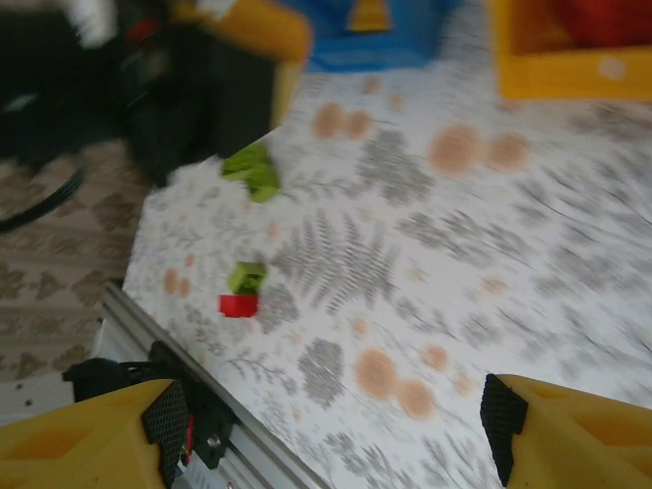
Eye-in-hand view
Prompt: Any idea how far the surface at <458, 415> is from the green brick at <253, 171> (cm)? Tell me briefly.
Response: The distance separating the surface at <458, 415> and the green brick at <253, 171> is roughly 31.2 cm.

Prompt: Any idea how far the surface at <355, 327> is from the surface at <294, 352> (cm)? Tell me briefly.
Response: The distance separating the surface at <355, 327> and the surface at <294, 352> is roughly 7.9 cm.

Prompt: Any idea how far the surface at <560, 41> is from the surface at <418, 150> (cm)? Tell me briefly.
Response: The distance separating the surface at <560, 41> and the surface at <418, 150> is roughly 12.3 cm.

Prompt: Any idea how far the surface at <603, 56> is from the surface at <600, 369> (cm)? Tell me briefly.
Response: The distance separating the surface at <603, 56> and the surface at <600, 369> is roughly 18.0 cm.

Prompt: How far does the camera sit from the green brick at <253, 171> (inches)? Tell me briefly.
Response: The green brick at <253, 171> has a depth from the camera of 17.4 in.

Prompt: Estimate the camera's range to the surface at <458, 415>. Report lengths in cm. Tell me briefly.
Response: The surface at <458, 415> has a depth from the camera of 28.6 cm.

